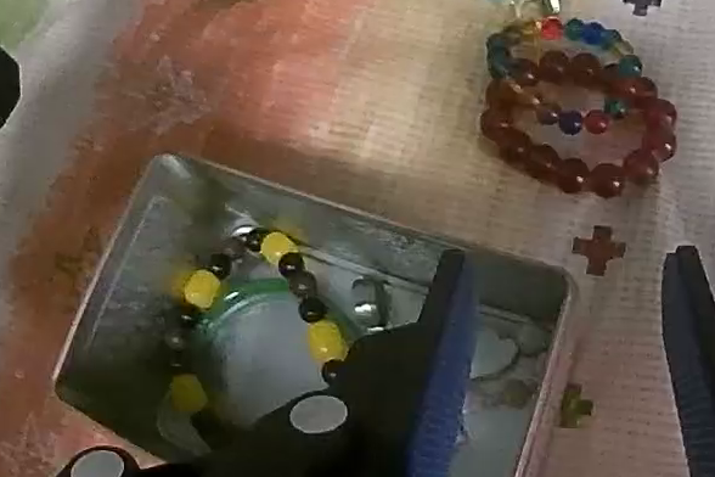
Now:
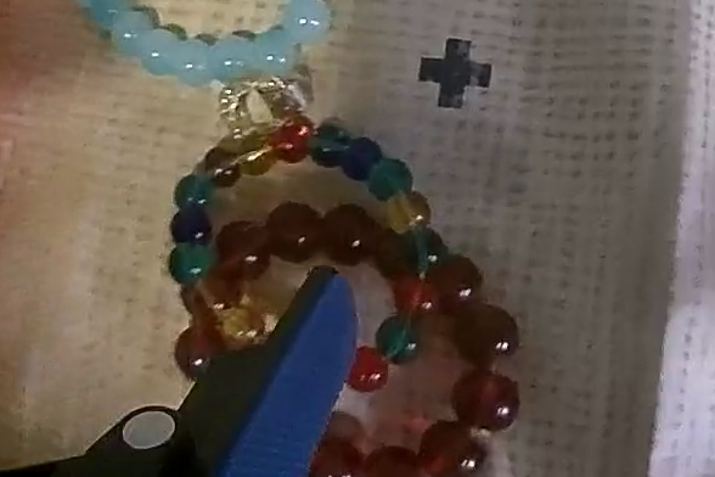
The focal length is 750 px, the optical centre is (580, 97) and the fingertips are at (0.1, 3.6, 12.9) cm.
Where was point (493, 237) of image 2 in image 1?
[662, 73]
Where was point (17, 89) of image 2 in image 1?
out of view
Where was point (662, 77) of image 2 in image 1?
out of view
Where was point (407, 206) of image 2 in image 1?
[621, 49]
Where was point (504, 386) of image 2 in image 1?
[668, 136]
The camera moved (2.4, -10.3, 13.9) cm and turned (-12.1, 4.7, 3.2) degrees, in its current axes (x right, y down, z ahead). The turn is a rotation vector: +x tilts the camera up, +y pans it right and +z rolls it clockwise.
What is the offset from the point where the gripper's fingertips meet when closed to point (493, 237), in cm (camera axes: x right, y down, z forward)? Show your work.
Same point in image 1: (662, 73)
Lens distortion: small
Corrected for the turn = (662, 73) rotated by (12.1, -4.7, -3.2) degrees = (595, -91)
Parallax in y = -91 - 237 = -328 px
Pixels from centre = -91 - 97 = -188 px
Depth = (focal length * move down - pixels from centre * move ahead) / parallax = (750 * (-10.3) - (-188) * 13.9) / (-328) = (-7725 - (-2613.2)) / (-328) = -5111.8 / (-328) = 15.6 cm
Right of the camera = (x - centre x) * depth / focal length = (493 - 580) * 15.6 / 750 = -1.8 cm
Down from the camera = (y - centre y) * depth / focal length = (237 - 97) * 15.6 / 750 = 2.9 cm
Offset = (right, down, depth) - fingertips = (-1.8, 2.9, 15.6) - (0.1, 3.6, 12.9) = (-1.9, -0.7, 2.7) cm
If I closed now, would that point be between the fingertips? no
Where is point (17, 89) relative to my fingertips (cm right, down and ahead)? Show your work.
Same point in image 1: out of view, so can't triangulate
Depth ≈ 15.6 cm
Right of the camera ≈ -14.8 cm
Down from the camera ≈ -0.2 cm
Offset = (right, down, depth) - fingertips = (-14.8, -0.2, 15.6) - (0.1, 3.6, 12.9) = (-14.9, -3.8, 2.7) cm
If I closed now, would that point be between the fingertips? no
